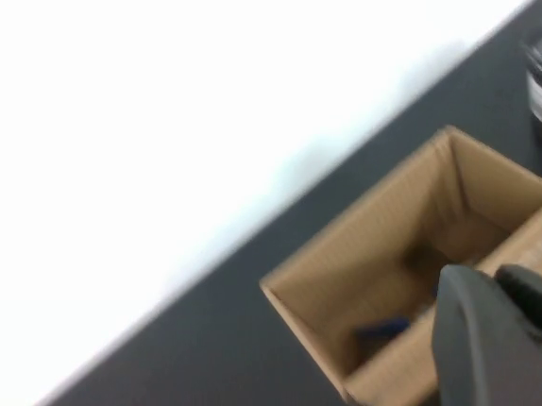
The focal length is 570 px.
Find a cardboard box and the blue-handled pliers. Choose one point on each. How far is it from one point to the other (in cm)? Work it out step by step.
Cardboard box: at (409, 237), depth ≈ 50.0 cm
Blue-handled pliers: at (381, 329), depth ≈ 49.2 cm
Offset across the image ≈ 8.3 cm
Depth offset = 50.0 - 49.2 = 0.8 cm
Total distance = √(offset across the image² + depth offset²) = √(8.3² + 0.8²) = 8.3 cm
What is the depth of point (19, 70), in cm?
41.6
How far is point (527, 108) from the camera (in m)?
0.568
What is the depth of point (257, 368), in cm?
54.7
